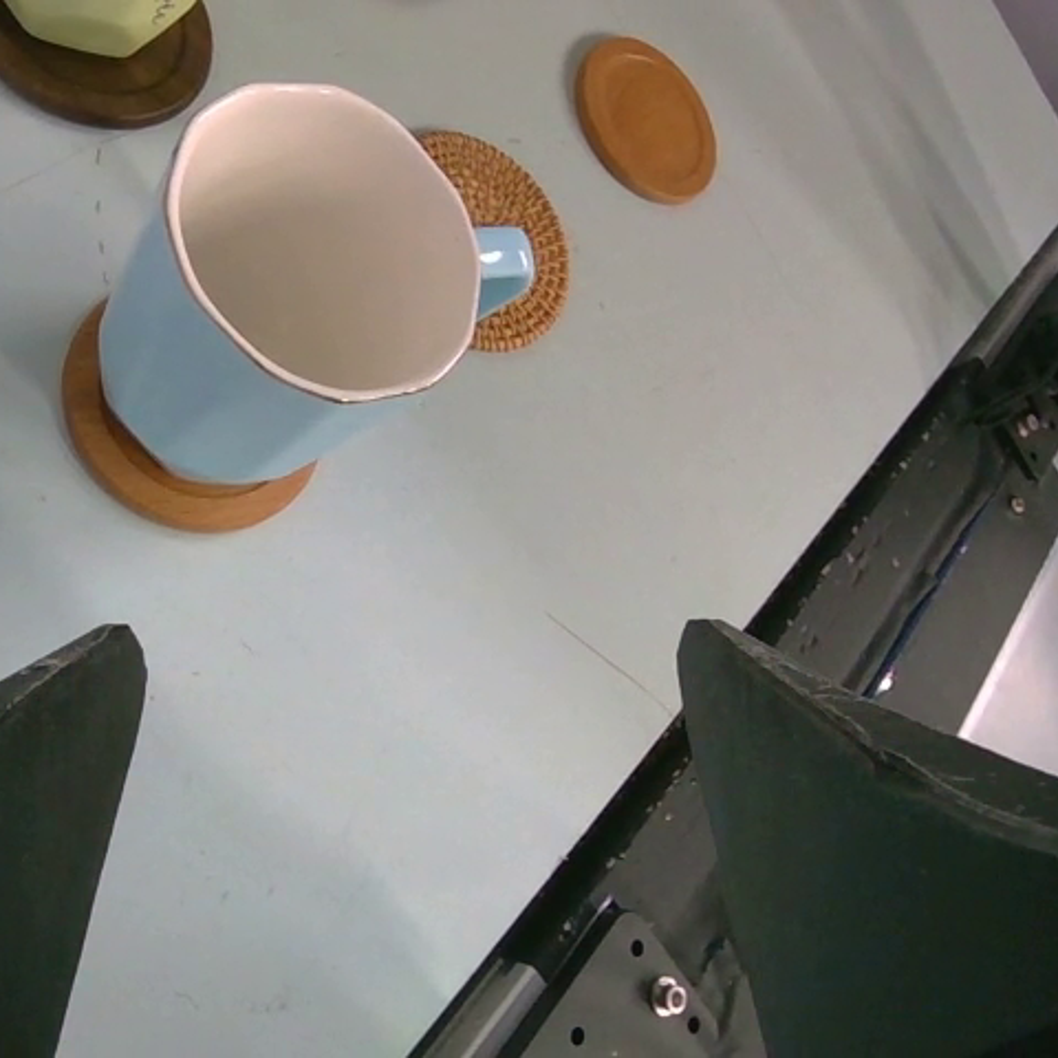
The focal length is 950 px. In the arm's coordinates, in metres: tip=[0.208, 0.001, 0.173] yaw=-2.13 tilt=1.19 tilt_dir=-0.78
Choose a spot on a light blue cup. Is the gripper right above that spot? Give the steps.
Light blue cup: pixel (316, 276)
Going straight down, the gripper lands at: (148, 718)
Offset right in the image: about 0.019 m
Offset up in the image: about 0.118 m
Image right, in the arm's axes = (cos(yaw), sin(yaw)) = (cos(-2.13), sin(-2.13)) = (-0.531, -0.848)
Image up, in the arm's axes = (-sin(yaw), cos(yaw)) = (0.848, -0.531)
Move = offset right * image right + offset up * image up = 0.019 * (-0.531, -0.848) + 0.118 * (0.848, -0.531) = (0.090, -0.079) m
New position = tip + move = (0.208, 0.001) + (0.090, -0.079) = (0.298, -0.078) m
Distance to move = sqrt(0.090^2 + (-0.079)^2) = 0.120 m
Lined up (within 0.02 m)? 0.120 >= 0.02, so no
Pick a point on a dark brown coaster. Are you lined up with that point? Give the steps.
Dark brown coaster: pixel (115, 93)
Going straight down, the gripper lands at: (148, 718)
Offset right in the image: about -0.030 m
Offset up in the image: about 0.211 m
Image right, in the arm's axes = (cos(yaw), sin(yaw)) = (cos(-2.13), sin(-2.13)) = (-0.531, -0.848)
Image up, in the arm's axes = (-sin(yaw), cos(yaw)) = (0.848, -0.531)
Move = offset right * image right + offset up * image up = -0.030 * (-0.531, -0.848) + 0.211 * (0.848, -0.531) = (0.195, -0.087) m
New position = tip + move = (0.208, 0.001) + (0.195, -0.087) = (0.403, -0.086) m
Distance to move = sqrt(0.195^2 + (-0.087)^2) = 0.214 m
Lined up (within 0.02 m)? 0.214 >= 0.02, so no
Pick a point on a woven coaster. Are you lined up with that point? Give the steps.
Woven coaster: pixel (503, 197)
Going straight down, the gripper lands at: (148, 718)
Offset right in the image: about 0.136 m
Offset up in the image: about 0.226 m
Image right, in the arm's axes = (cos(yaw), sin(yaw)) = (cos(-2.13), sin(-2.13)) = (-0.531, -0.848)
Image up, in the arm's axes = (-sin(yaw), cos(yaw)) = (0.848, -0.531)
Move = offset right * image right + offset up * image up = 0.136 * (-0.531, -0.848) + 0.226 * (0.848, -0.531) = (0.119, -0.235) m
New position = tip + move = (0.208, 0.001) + (0.119, -0.235) = (0.327, -0.234) m
Distance to move = sqrt(0.119^2 + (-0.235)^2) = 0.263 m
Lined up (within 0.02 m)? 0.263 >= 0.02, so no
